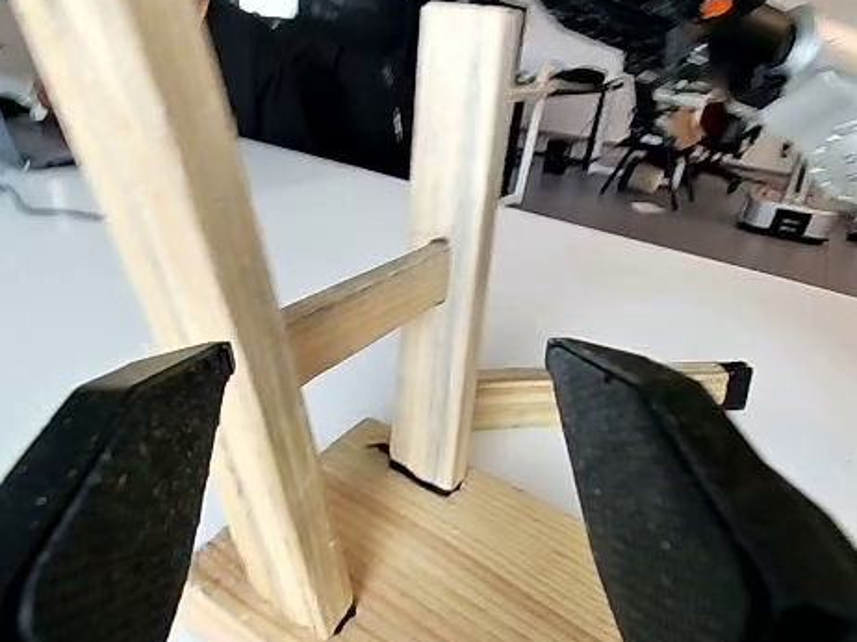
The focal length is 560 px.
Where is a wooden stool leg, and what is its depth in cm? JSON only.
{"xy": [470, 41], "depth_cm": 21.2}
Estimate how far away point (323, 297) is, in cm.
17.9
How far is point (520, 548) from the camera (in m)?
0.248
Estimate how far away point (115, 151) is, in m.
0.128
